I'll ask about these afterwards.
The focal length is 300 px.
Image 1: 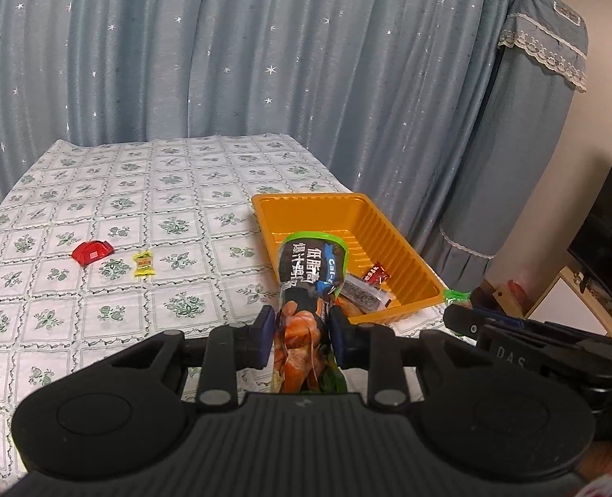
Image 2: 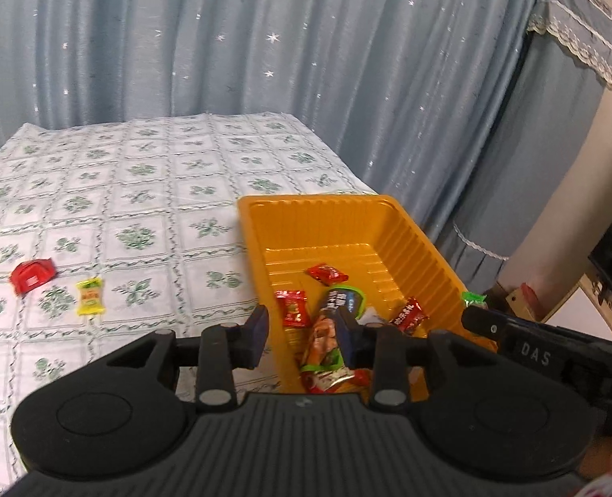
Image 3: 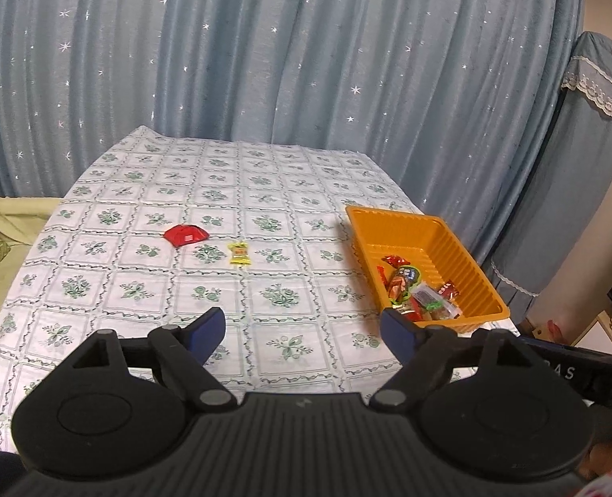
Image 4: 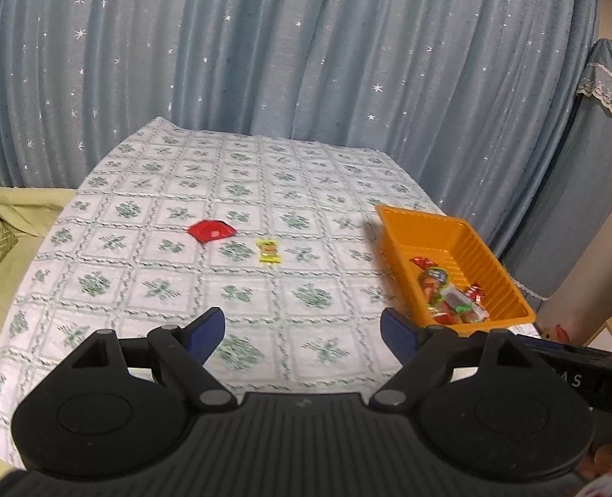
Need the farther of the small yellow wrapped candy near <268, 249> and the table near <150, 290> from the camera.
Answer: The small yellow wrapped candy.
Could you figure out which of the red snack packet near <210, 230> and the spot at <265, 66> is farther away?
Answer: The spot at <265, 66>.
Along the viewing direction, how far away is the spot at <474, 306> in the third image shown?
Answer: 42.5 centimetres.
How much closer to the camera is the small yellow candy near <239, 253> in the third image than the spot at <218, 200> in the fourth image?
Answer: 7.5 centimetres.
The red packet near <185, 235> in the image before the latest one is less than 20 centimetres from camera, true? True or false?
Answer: False.
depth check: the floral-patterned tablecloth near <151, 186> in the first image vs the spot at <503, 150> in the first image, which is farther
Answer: The spot at <503, 150> in the first image.
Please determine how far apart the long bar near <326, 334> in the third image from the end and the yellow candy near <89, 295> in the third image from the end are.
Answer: 24.7 centimetres.
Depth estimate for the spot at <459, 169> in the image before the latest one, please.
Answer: 122.6 centimetres.
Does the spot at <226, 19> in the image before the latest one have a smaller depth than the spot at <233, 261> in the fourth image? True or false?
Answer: False.
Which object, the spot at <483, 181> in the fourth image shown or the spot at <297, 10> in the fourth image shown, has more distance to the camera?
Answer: The spot at <483, 181> in the fourth image shown.
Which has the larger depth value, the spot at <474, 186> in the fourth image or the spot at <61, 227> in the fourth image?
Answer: The spot at <474, 186> in the fourth image.
